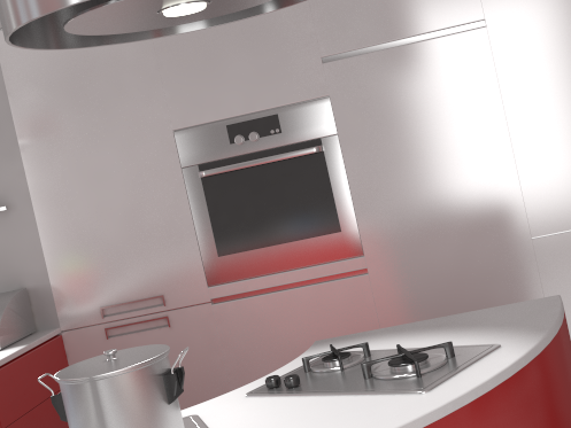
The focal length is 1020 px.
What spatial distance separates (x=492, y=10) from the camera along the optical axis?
11.6 ft

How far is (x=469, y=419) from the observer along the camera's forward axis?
1775mm

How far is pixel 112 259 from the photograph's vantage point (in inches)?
153

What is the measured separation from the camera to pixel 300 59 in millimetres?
3680

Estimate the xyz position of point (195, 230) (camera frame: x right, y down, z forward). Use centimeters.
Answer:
(-33, 6, 381)

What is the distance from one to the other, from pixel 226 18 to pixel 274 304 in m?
1.78

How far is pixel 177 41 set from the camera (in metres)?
3.75

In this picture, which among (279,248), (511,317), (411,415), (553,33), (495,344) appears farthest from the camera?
(279,248)

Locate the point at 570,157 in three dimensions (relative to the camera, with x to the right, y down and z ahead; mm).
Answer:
(1005, -198, 3550)

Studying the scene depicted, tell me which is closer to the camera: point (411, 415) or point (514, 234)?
point (411, 415)

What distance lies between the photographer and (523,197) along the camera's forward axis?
3592 mm

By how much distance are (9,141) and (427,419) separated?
103 inches

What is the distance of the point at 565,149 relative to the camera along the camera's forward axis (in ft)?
11.6

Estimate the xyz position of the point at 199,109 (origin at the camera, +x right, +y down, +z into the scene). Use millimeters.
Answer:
(-317, -386, 3762)

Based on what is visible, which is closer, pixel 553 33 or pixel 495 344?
pixel 495 344

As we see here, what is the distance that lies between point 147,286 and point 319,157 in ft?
2.67

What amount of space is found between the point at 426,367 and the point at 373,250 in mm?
1751

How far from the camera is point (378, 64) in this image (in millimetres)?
3633

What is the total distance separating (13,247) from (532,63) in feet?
6.75

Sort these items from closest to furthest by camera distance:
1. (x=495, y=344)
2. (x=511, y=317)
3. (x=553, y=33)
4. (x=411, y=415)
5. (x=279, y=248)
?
(x=411, y=415)
(x=495, y=344)
(x=511, y=317)
(x=553, y=33)
(x=279, y=248)

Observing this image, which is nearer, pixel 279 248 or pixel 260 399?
pixel 260 399

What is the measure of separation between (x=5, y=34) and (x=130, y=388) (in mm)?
645

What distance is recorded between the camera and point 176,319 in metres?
3.86
